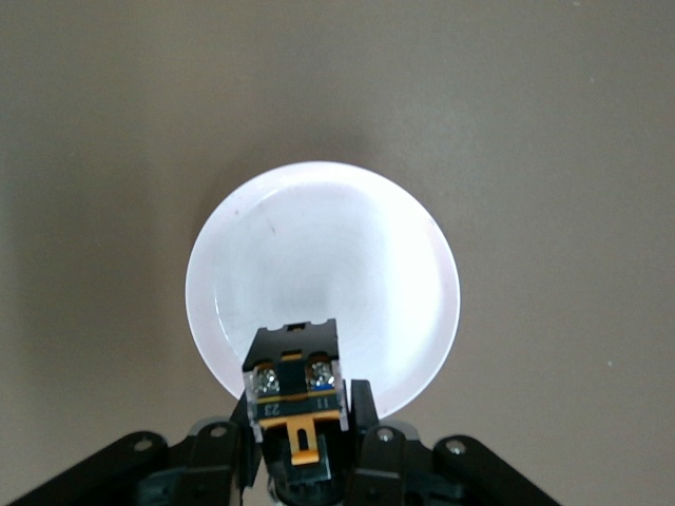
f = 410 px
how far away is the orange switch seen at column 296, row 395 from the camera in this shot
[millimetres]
119 mm
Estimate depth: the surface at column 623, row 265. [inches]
10.8 in
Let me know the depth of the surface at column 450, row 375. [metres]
0.294 m
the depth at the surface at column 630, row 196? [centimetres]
26.8 cm
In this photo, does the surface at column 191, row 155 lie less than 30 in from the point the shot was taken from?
yes
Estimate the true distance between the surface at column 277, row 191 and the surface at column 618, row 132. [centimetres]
22.6 cm
